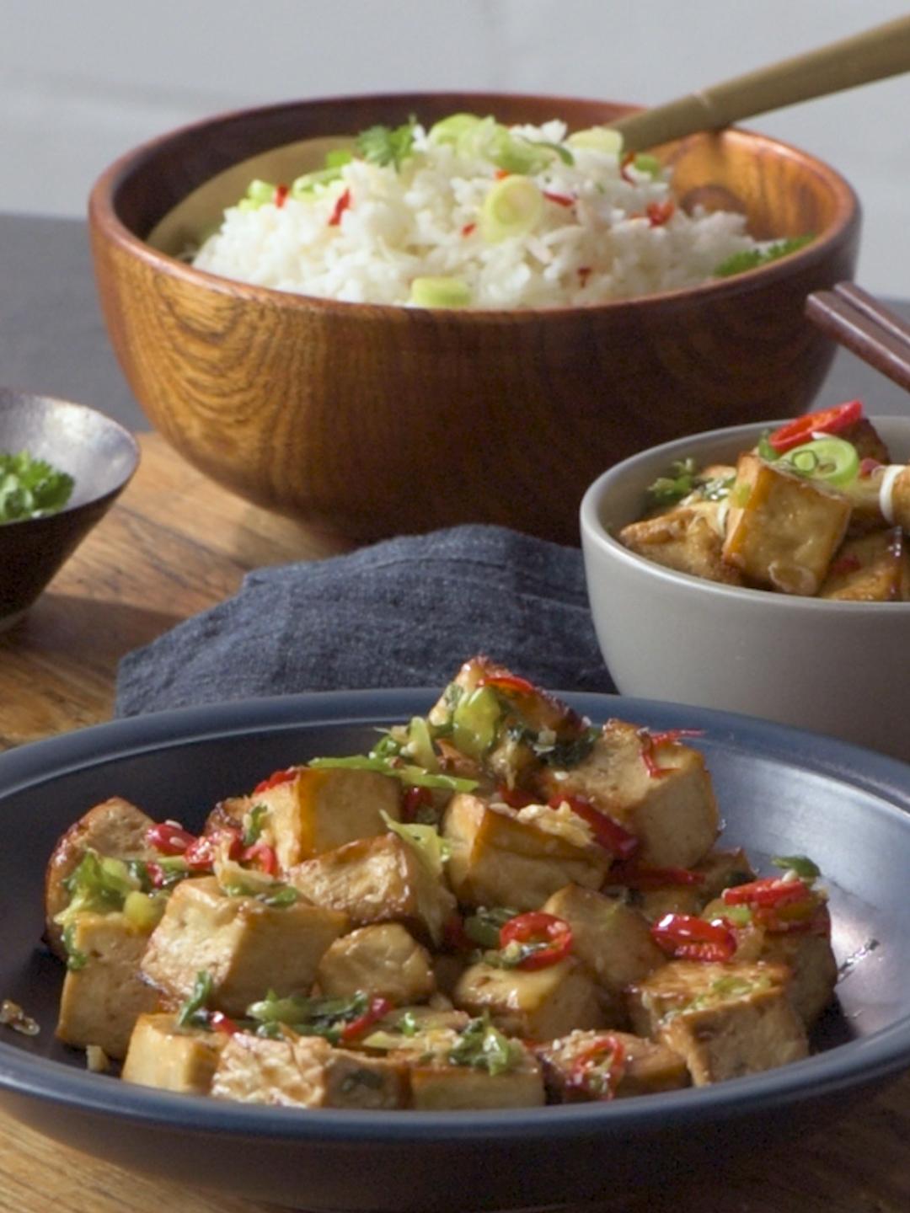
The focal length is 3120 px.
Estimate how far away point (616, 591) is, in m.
0.789
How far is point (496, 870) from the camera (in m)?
0.662
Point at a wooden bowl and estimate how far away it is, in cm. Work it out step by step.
Position in the image: (454, 372)
Edges: (115, 349), (824, 336)
Size in pixels = √((824 − 115)² + (349 − 336)²) = 709 px
Physical size ≈ 21.3 cm
Distance from the camera = focal length × physical size ÷ size in pixels = 3120 × 21.3 ÷ 709 = 93.7 cm
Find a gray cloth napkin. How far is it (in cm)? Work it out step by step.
Position in the image: (381, 623)
Edges: (123, 660), (585, 595)
Size in pixels = √((585 − 123)² + (660 − 595)²) = 467 px
Physical size ≈ 13.1 cm
Distance from the camera = focal length × physical size ÷ size in pixels = 3120 × 13.1 ÷ 467 = 87.5 cm
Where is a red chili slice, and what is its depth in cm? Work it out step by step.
Position in the image: (816, 424)
Edges: (771, 443), (862, 407)
Size in pixels = √((862 − 771)² + (443 − 407)²) = 98 px
Physical size ≈ 2.5 cm
Distance from the camera = focal length × physical size ÷ size in pixels = 3120 × 2.5 ÷ 98 = 79.6 cm
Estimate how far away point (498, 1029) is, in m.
0.625
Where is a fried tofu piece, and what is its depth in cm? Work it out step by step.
Position in the image: (237, 945)
Edges: (147, 950), (346, 928)
Size in pixels = √((346 − 147)² + (950 − 928)²) = 200 px
Physical size ≈ 4.1 cm
Distance from the camera = focal length × physical size ÷ size in pixels = 3120 × 4.1 ÷ 200 = 64.0 cm
